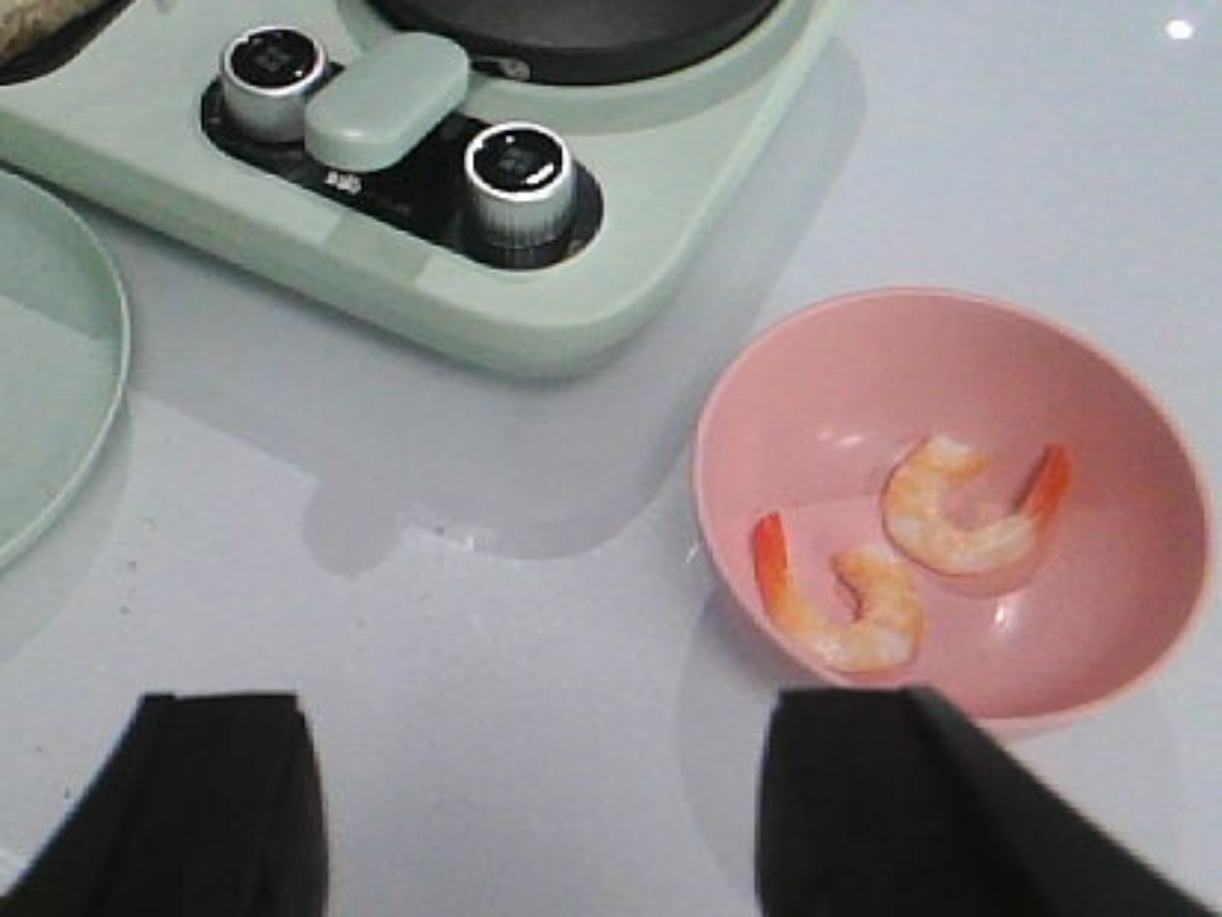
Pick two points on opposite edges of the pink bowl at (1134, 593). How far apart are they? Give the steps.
True span ≈ 13.2 cm
Opposite edges: (699, 434), (1208, 570)
Span in pixels = √((1208 - 699)² + (570 - 434)²) = 527 px
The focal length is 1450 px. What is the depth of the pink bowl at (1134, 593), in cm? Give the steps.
Depth = focal length × true span / span in pixels = 1450 × 13.2 / 527 = 36.3 cm
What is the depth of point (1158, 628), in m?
0.370
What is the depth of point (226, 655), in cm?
41.8
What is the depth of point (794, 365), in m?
0.418
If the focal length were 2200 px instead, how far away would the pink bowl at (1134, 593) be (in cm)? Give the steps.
Depth = focal length × true span / span in pixels = 2200 × 13.2 / 527 = 55.1 cm
